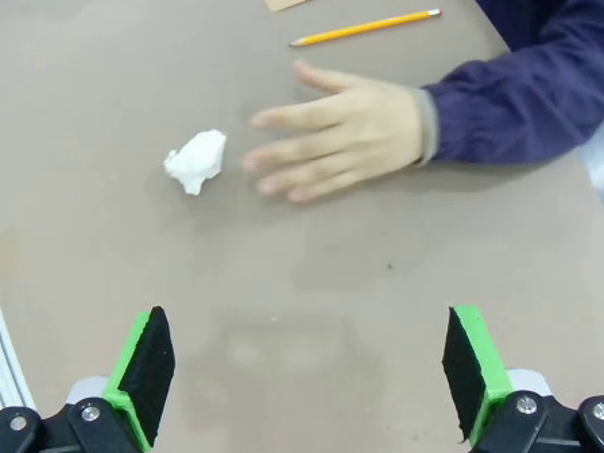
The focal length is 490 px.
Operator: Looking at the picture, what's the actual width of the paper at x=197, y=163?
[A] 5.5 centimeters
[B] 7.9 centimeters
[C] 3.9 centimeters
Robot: C
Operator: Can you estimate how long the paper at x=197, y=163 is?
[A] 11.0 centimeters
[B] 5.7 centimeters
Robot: B
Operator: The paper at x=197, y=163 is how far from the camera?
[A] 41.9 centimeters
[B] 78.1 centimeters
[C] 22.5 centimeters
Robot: A
